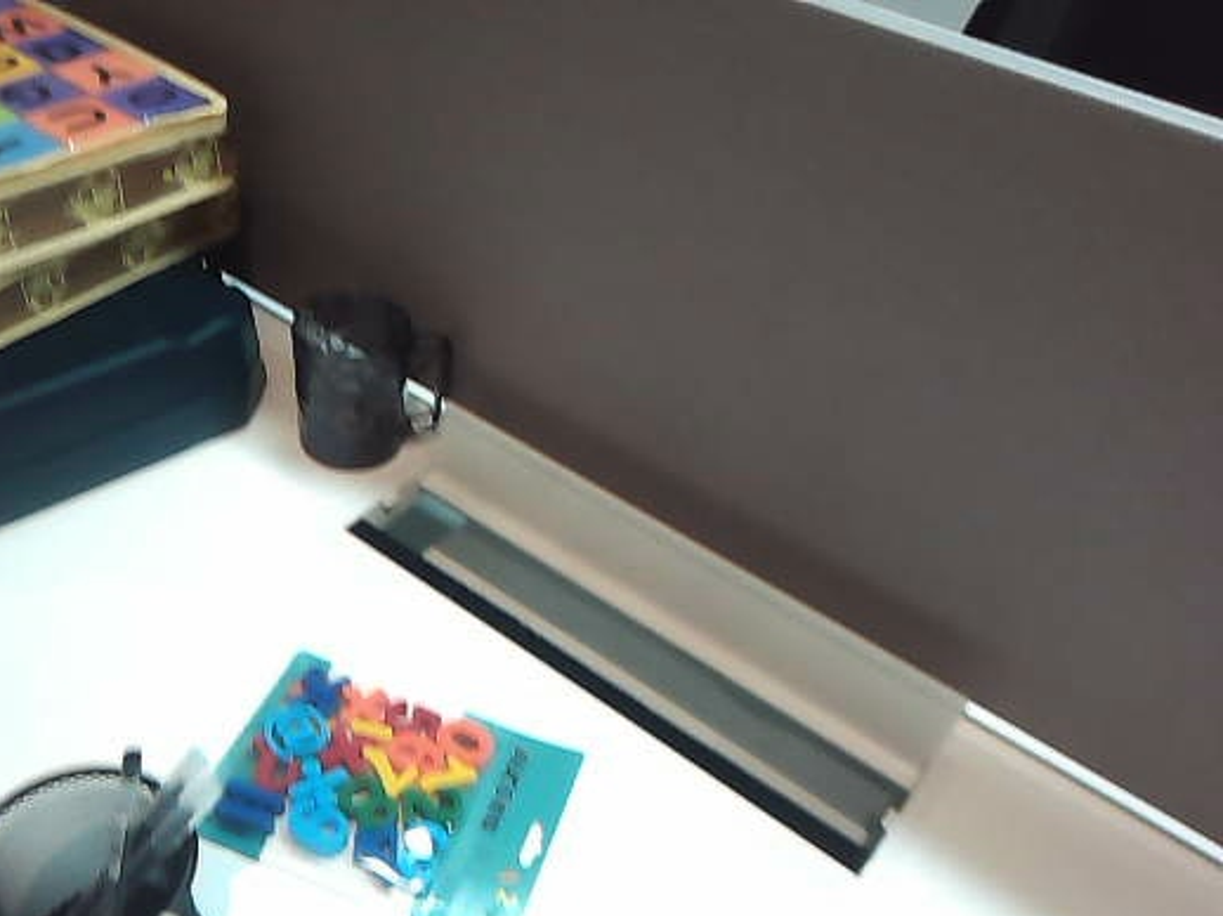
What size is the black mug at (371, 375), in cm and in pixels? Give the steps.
Physical size ≈ 11.3 cm
Edge pixels: (371, 296), (371, 466)
Size in the image = 466 - 296 = 170 px
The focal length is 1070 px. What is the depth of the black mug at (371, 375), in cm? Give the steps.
Distance = focal length * physical size / size in the image = 1070 * 11.3 / 170 = 71.1 cm
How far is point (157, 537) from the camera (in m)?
0.680
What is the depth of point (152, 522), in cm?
68.8
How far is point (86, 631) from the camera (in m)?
0.622
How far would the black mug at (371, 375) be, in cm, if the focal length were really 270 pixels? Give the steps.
Distance = focal length * physical size / size in the image = 270 * 11.3 / 170 = 17.9 cm
